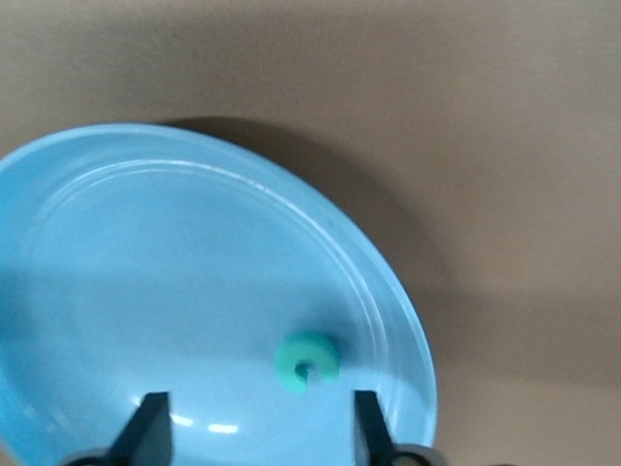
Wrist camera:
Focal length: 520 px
### From where this photo was taken, how far away is the surface at x=543, y=384? Report lengths in meters. Answer in JSON.
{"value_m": 0.198}

### what depth is the blue plate at x=62, y=294 at
Report lengths in meters. Answer in JSON.
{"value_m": 0.215}

